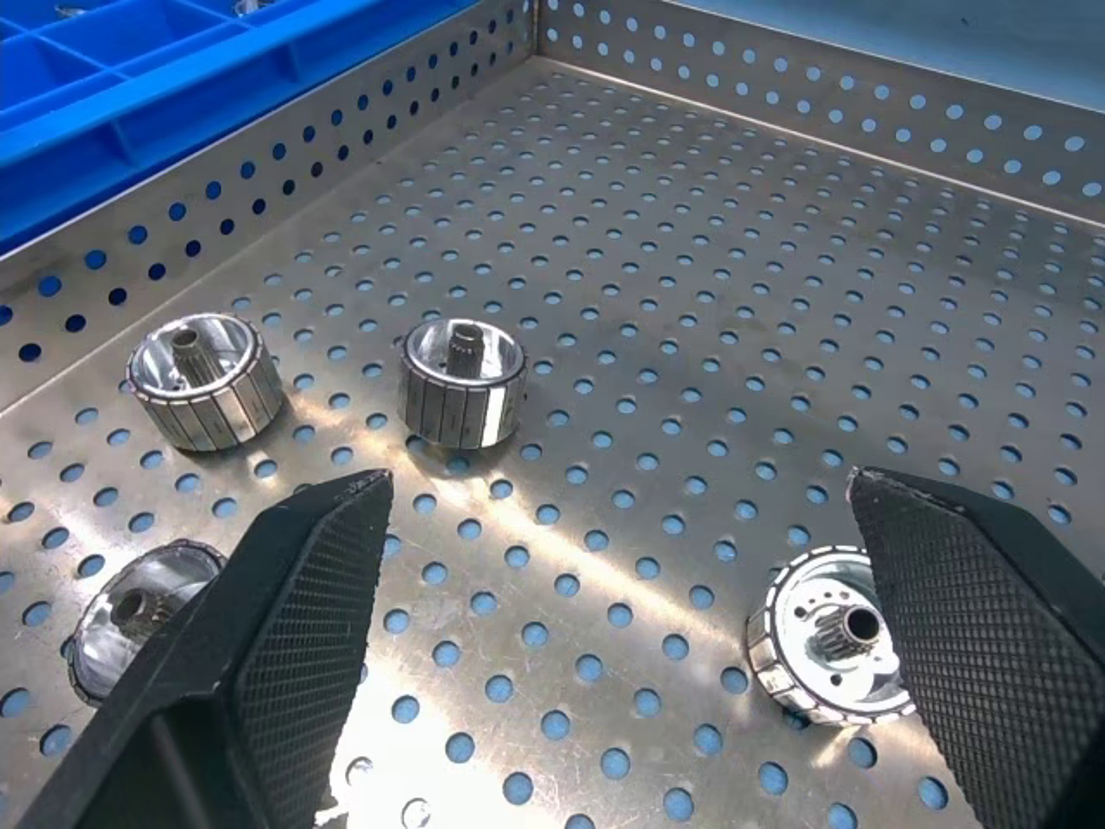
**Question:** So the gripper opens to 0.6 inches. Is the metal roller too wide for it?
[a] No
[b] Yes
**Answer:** b

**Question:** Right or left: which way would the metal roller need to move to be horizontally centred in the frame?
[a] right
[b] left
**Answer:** a

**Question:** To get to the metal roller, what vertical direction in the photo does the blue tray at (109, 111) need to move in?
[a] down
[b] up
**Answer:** a

